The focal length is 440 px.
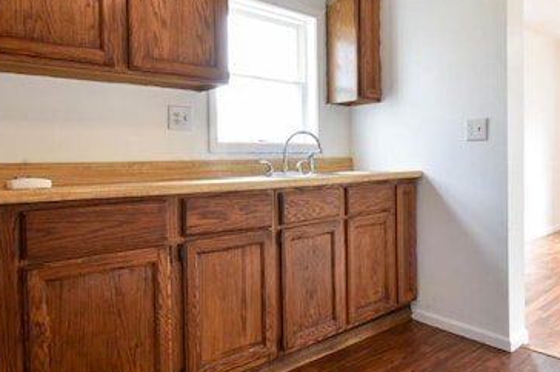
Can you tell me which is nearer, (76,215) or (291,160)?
(76,215)

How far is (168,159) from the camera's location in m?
2.34

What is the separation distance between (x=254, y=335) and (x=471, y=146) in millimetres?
1506

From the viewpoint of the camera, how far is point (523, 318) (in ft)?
7.56

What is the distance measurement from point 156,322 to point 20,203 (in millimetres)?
623

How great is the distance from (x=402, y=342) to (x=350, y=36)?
6.13 ft

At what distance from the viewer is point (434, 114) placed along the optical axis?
2500 millimetres

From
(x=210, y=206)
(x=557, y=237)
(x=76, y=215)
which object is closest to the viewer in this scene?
(x=76, y=215)

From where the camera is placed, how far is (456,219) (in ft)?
7.97

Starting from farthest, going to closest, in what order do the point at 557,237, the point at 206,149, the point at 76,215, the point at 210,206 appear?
1. the point at 557,237
2. the point at 206,149
3. the point at 210,206
4. the point at 76,215

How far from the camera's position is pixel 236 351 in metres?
1.95

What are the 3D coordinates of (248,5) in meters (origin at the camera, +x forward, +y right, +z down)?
(2.64, -0.17, -1.09)

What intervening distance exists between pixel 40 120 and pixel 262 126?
118 centimetres

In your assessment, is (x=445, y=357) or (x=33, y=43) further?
(x=445, y=357)

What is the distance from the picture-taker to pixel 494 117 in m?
2.19

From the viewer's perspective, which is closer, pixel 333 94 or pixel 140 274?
pixel 140 274

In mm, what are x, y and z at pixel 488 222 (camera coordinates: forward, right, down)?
(2265, 1153, 199)

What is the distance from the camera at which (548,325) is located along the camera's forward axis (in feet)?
7.98

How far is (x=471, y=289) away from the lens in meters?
2.37

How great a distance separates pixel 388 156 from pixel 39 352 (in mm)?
2086

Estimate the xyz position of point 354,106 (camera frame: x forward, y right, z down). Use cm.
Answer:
(304, 54, -57)

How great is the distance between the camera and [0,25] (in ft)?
5.51

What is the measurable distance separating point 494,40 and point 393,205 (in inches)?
42.3
